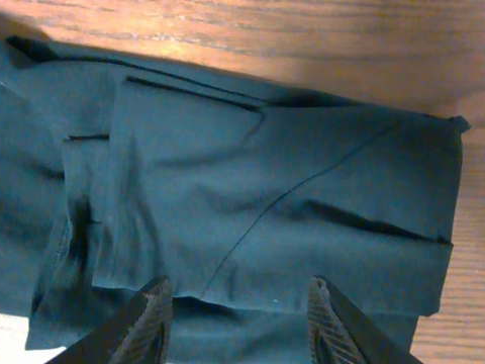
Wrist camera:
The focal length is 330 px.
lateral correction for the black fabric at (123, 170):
left
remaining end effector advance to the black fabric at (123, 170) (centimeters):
11.2
